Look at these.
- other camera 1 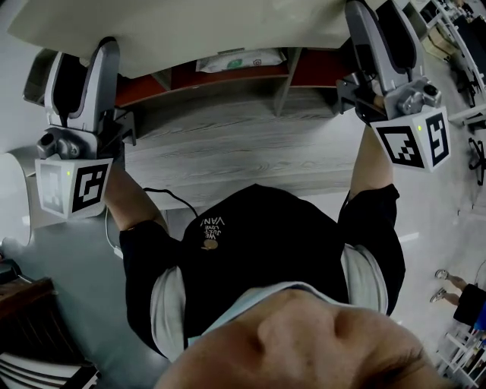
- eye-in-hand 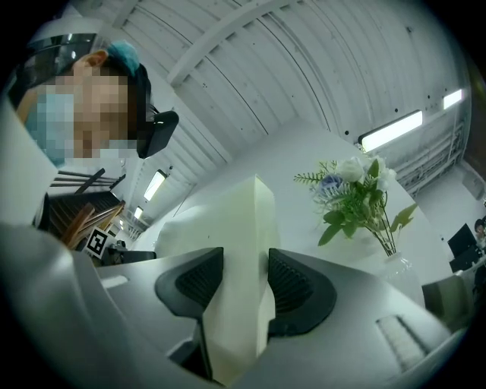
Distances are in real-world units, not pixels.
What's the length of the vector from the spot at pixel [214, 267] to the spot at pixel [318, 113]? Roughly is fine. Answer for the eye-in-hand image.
Approximately 1670 mm.
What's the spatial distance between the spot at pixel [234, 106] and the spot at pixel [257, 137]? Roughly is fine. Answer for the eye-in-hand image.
It comes to 476 mm.
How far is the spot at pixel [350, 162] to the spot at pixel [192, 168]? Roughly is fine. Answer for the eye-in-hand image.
About 2144 mm, straight-line.
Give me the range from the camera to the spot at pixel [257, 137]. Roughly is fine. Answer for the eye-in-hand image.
Roughly 1413 mm.
